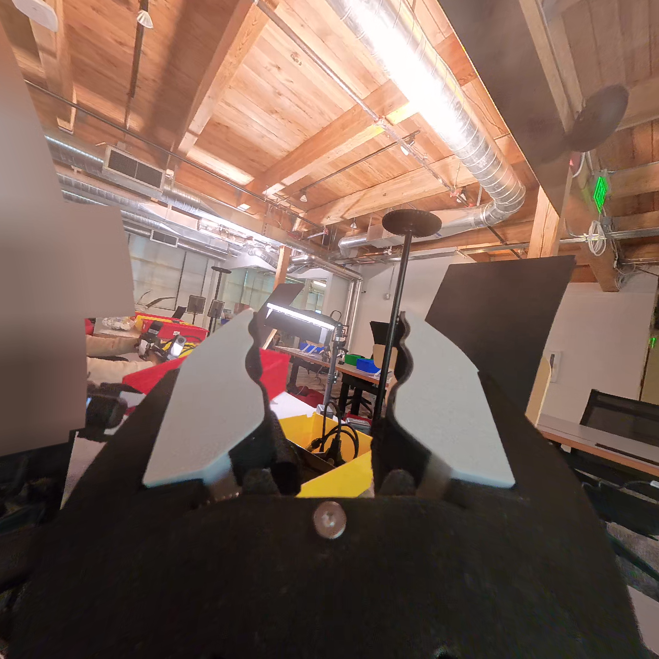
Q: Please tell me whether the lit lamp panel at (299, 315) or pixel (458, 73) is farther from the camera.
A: pixel (458, 73)
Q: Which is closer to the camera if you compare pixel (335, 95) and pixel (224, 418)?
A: pixel (224, 418)
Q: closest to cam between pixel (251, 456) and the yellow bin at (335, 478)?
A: pixel (251, 456)
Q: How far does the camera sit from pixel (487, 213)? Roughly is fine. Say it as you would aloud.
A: three hundred thirteen centimetres
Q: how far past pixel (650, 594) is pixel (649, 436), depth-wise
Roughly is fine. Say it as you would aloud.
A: twenty-three centimetres
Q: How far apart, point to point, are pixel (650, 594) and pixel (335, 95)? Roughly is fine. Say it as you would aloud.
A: four hundred thirty-eight centimetres
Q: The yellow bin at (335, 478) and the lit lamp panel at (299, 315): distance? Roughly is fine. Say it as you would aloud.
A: seventy-one centimetres
